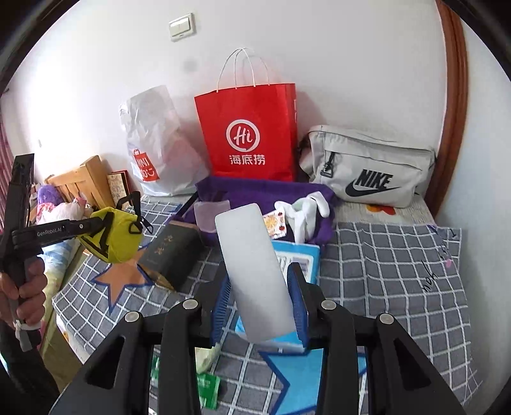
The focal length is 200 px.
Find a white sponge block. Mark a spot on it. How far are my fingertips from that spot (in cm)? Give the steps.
Where the fingertips would meet: at (261, 271), depth ≈ 12.9 cm
White sponge block: at (259, 290), depth ≈ 9.7 cm
Forward = object depth - fingertip depth = 9.7 - 12.9 = -3.2 cm
Right of the fingertips ≈ -0.1 cm
Down from the fingertips ≈ 0.1 cm
Total distance = √(forward² + right² + down²) = √((-3.2)² + (-0.1)² + 0.1²) = 3.2 cm
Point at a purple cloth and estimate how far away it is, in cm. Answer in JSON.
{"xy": [242, 192], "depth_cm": 52.4}
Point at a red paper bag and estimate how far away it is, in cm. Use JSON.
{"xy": [249, 124], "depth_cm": 42.1}
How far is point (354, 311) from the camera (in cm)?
25.4
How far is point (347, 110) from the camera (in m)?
0.45
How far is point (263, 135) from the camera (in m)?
0.43
